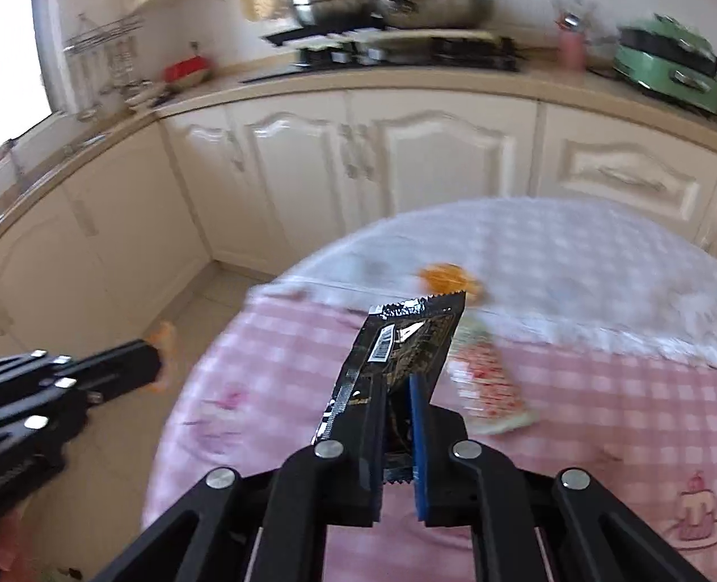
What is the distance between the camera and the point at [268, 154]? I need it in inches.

Approximately 36.8 inches

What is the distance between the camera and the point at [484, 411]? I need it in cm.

Approximately 18.4 centimetres

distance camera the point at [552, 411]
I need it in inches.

Approximately 6.9 inches

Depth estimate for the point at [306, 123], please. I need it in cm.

Approximately 79.9 centimetres

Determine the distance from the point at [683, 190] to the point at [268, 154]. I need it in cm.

Approximately 104.1 centimetres

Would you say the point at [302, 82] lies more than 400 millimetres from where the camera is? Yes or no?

Yes

